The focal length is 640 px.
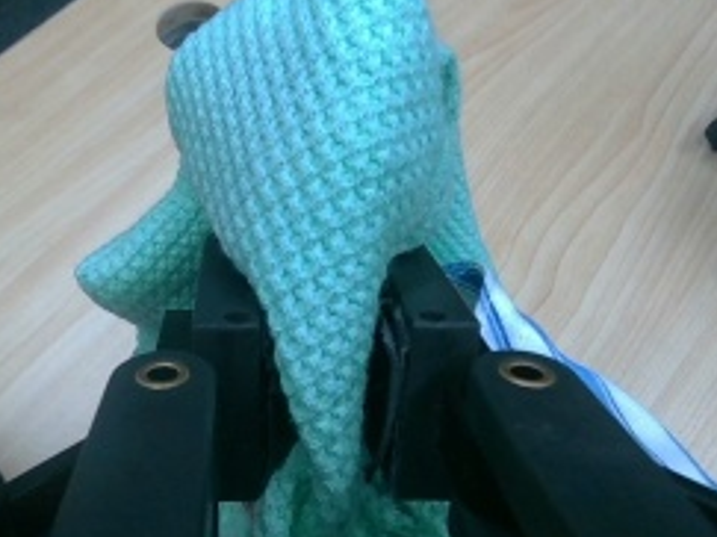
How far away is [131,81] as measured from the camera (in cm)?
40.2

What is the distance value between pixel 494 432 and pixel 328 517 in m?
0.03

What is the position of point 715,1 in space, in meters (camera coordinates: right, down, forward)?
(0.237, -0.179, 0.474)

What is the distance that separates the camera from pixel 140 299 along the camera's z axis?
119mm

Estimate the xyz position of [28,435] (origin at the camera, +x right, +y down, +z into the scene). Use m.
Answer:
(-0.163, 0.082, 0.294)

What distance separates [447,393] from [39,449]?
0.898ft

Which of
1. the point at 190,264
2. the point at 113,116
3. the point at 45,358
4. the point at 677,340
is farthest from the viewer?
the point at 113,116

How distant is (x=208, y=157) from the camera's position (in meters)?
0.09

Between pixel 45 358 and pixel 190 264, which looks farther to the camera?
pixel 45 358

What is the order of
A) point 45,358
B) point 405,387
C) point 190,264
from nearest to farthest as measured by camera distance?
point 405,387
point 190,264
point 45,358

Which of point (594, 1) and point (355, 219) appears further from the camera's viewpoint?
point (594, 1)

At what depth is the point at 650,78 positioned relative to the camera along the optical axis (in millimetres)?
437

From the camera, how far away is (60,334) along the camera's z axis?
1.047ft

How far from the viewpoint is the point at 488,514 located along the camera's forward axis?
76 mm

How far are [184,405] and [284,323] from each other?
0.02 meters

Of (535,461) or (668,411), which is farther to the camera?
(668,411)

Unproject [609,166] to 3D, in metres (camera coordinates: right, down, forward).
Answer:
(0.144, -0.059, 0.401)

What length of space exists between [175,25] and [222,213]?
38.4 cm

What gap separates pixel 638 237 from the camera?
380 millimetres

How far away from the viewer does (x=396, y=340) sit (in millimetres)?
89

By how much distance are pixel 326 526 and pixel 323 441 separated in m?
0.02

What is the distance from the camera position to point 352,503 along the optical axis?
9.4cm

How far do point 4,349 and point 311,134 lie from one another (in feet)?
0.96
